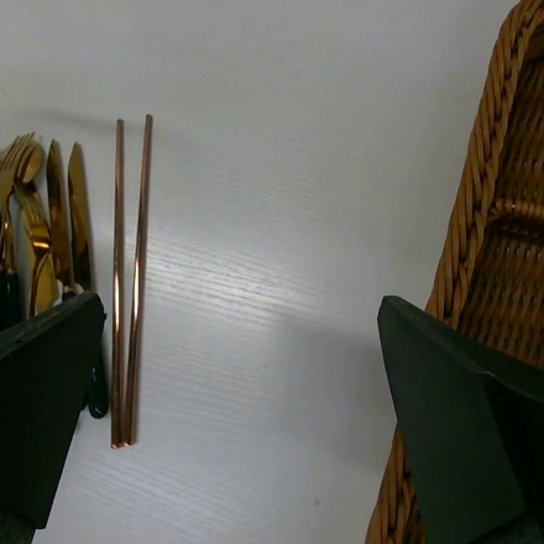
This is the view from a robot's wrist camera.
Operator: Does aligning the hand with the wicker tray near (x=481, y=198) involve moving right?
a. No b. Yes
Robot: b.
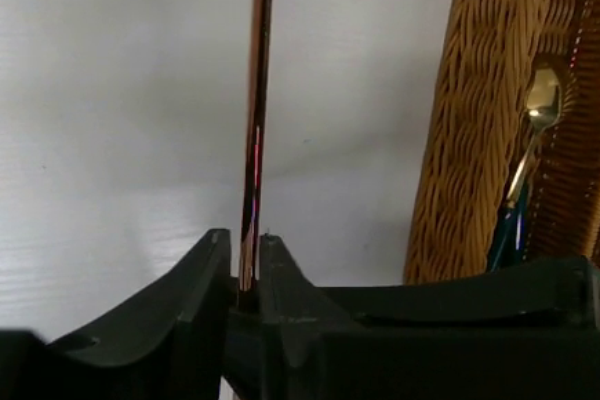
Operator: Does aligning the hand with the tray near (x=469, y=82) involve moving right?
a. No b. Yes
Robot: b.
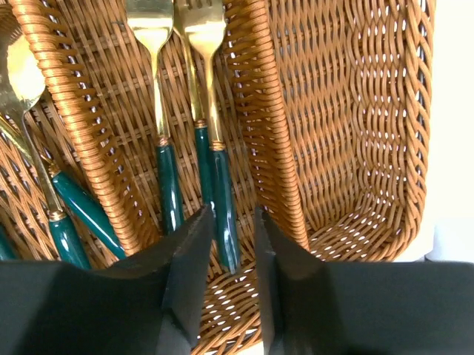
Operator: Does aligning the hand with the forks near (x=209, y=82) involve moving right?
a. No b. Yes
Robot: a.
